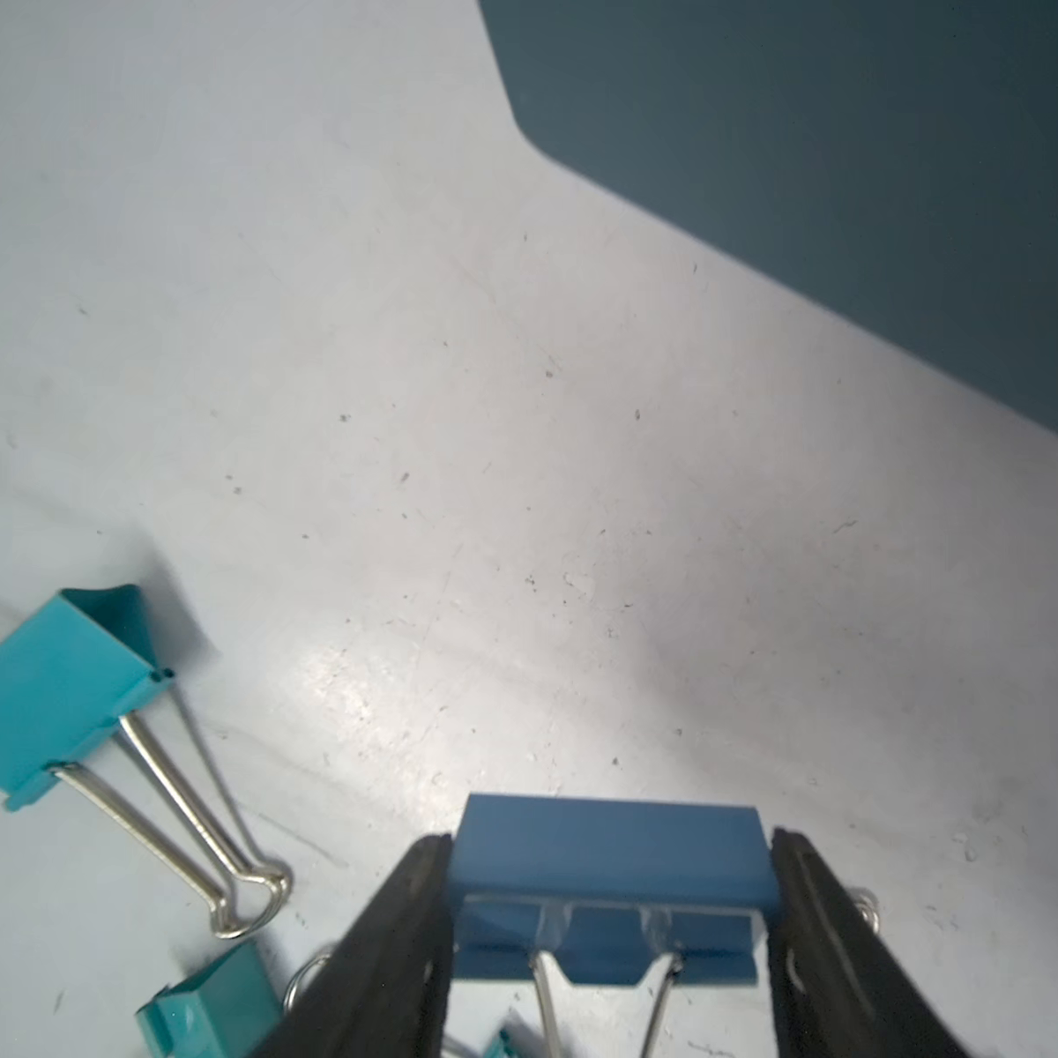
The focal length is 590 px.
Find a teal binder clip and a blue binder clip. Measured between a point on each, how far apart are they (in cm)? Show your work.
Teal binder clip: at (212, 1016), depth ≈ 14.8 cm
Blue binder clip: at (60, 685), depth ≈ 14.9 cm
Gap across the image ≈ 8.6 cm
Depth gap = 14.9 − 14.8 = 0.1 cm
Straight-line distance = √(gap across the image² + depth gap²) = √(8.6² + 0.1²) = 8.6 cm
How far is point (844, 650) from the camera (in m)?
0.164
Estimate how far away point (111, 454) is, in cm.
16.8
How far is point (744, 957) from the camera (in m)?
0.099
